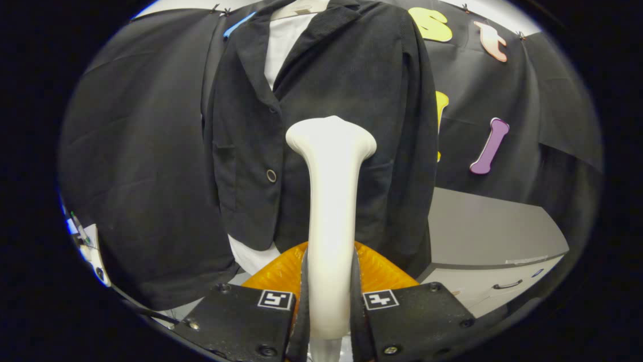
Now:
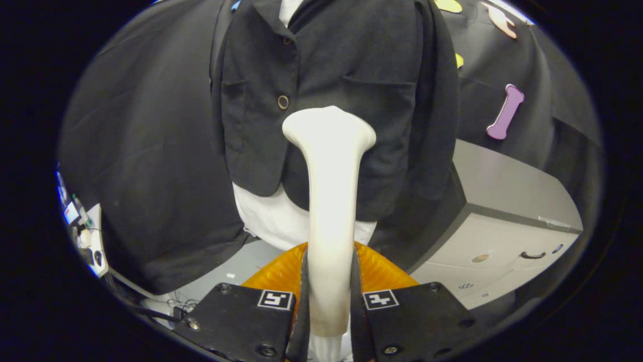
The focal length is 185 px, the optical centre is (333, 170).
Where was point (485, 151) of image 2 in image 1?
[464, 195]
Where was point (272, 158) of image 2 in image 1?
[264, 222]
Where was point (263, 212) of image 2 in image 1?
[257, 260]
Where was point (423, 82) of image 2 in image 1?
[401, 154]
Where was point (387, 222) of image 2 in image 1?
hidden
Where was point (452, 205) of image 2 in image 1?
[422, 260]
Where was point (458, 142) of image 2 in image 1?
[435, 194]
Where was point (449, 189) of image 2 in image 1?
[421, 247]
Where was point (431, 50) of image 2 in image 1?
[413, 117]
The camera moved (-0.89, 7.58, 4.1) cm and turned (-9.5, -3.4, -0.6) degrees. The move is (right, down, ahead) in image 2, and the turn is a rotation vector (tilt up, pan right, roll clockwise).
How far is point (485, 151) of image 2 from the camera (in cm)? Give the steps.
Same point in image 1: (464, 195)
Lens distortion: too large to triangulate
Depth by eye ≈ 33.5 cm
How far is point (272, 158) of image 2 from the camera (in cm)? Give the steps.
Same point in image 1: (264, 222)
Lens distortion: too large to triangulate
Depth by eye ≈ 28.8 cm
